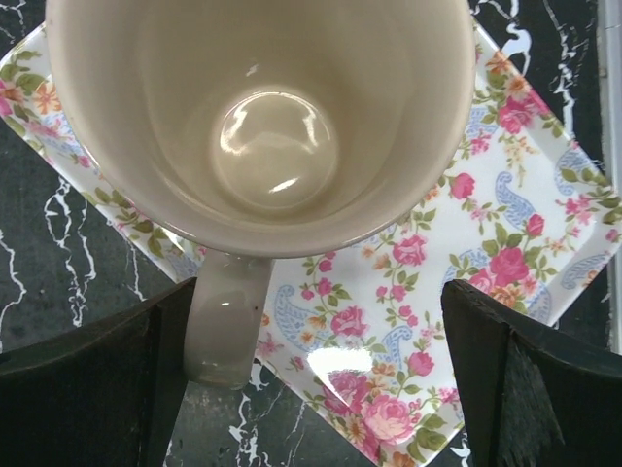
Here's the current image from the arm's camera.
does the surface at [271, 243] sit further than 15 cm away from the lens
No.
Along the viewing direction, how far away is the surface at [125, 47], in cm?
10.7 cm.
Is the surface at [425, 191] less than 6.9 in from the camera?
Yes.
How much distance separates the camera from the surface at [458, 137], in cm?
9.6 cm.
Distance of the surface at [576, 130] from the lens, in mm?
254 mm.
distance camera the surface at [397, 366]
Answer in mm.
240 mm.
